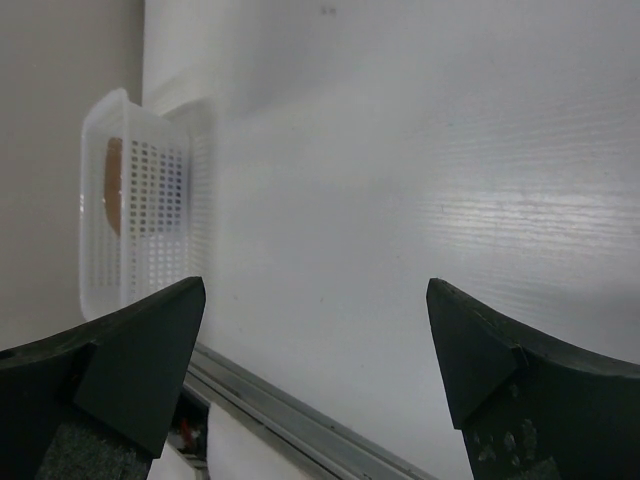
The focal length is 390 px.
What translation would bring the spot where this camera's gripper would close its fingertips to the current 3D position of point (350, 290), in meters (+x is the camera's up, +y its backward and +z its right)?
(-0.027, -0.195, 0.025)

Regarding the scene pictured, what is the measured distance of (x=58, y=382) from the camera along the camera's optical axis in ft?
0.230

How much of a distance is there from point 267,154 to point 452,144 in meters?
0.231

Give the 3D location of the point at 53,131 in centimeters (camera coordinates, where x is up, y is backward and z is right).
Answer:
(19.8, -72.7, -51.6)

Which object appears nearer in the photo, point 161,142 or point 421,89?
point 421,89

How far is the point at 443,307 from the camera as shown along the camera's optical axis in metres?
0.128

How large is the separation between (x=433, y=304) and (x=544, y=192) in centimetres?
13.5

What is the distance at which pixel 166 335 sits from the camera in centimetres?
11.5

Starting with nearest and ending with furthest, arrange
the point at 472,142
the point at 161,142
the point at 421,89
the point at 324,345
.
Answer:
1. the point at 472,142
2. the point at 421,89
3. the point at 324,345
4. the point at 161,142

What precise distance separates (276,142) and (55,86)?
0.572m

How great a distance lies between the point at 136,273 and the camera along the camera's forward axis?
1.695 feet

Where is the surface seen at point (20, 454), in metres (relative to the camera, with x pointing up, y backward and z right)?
(-0.036, -0.065, -0.052)

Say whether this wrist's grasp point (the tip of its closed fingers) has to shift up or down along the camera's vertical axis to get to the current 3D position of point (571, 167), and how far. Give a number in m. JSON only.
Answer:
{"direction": "up", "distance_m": 0.058}

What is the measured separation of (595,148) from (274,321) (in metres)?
0.330

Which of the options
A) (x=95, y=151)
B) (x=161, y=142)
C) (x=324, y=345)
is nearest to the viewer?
(x=324, y=345)

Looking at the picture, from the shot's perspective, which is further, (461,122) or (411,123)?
(411,123)

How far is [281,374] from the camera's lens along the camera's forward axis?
421 millimetres

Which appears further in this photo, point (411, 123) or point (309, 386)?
point (309, 386)

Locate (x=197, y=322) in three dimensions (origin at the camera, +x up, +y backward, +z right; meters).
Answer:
(-0.031, -0.142, -0.048)

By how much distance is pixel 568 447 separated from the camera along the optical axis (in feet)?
0.210

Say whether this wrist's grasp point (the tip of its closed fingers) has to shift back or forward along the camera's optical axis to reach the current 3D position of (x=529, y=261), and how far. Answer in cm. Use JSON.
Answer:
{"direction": "forward", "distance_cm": 8.4}

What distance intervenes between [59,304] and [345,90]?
2.327 ft

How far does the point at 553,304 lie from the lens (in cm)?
22.4

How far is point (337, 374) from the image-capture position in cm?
35.6

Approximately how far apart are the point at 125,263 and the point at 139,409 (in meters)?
0.455

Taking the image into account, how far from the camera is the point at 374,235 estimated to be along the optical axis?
1.063 feet

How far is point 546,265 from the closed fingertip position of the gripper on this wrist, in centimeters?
15.4
